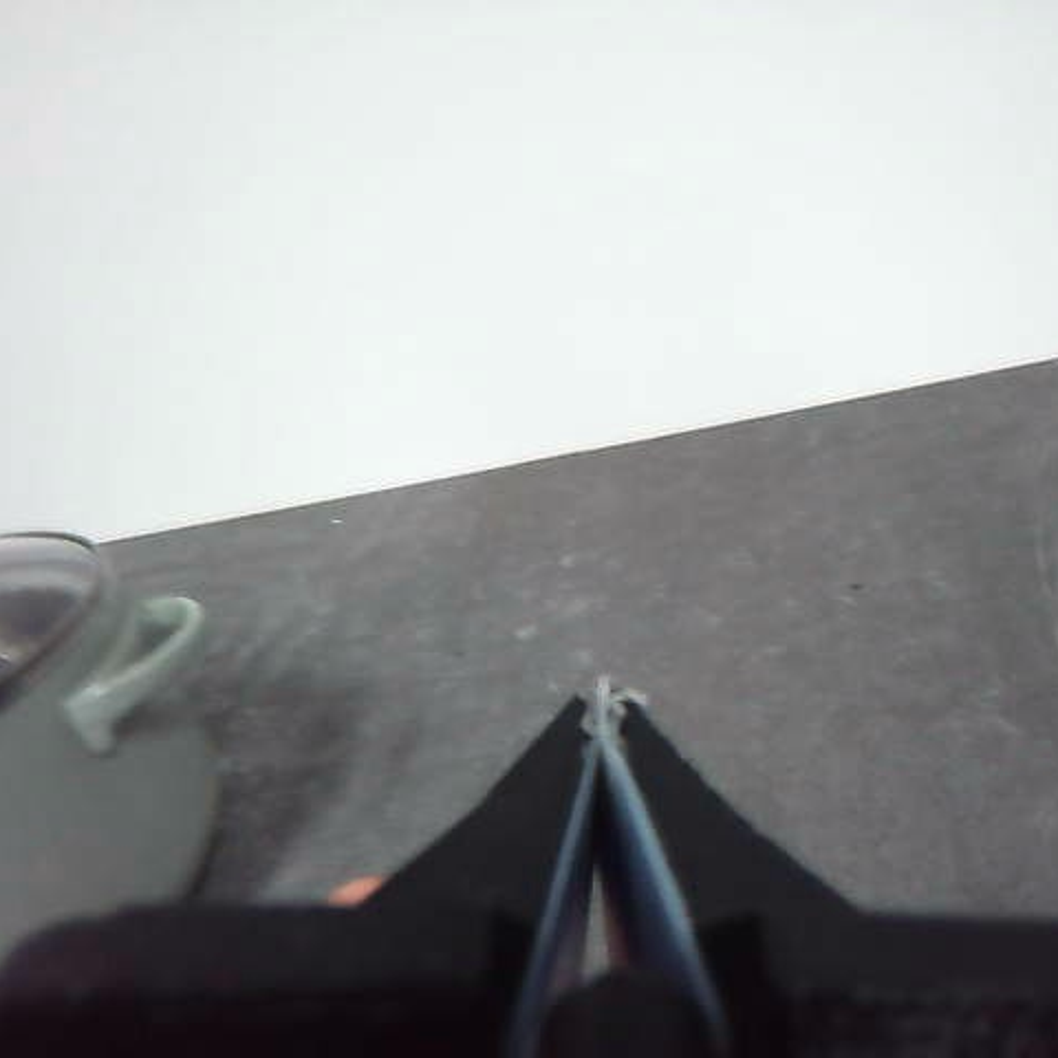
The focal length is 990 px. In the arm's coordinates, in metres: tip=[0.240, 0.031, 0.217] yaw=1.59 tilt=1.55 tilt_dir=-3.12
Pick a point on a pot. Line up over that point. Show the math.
Pot: at (23, 728)
Where the gripper would land: below the image
Error right in the image ≈ -0.215 m
Error up in the image ≈ 0.171 m
Image right, in the arm's axes = (cos(yaw), sin(yaw)) = (cos(1.59), sin(1.59)) = (-0.019, 1.000)
Image up, in the arm's axes = (-sin(yaw), cos(yaw)) = (-1.000, -0.019)
Move = error right × image right + error up × image up = -0.215 × (-0.019, 1.000) + 0.171 × (-1.000, -0.019) = (-0.167, -0.218) m
Target = tip + move = (0.240, 0.031) + (-0.167, -0.218) = (0.073, -0.187) m
Distance to move = √((-0.167)² + (-0.218)²) = 0.275 m
Lined up already (within 0.02 m)? 0.275 ≥ 0.02, so no
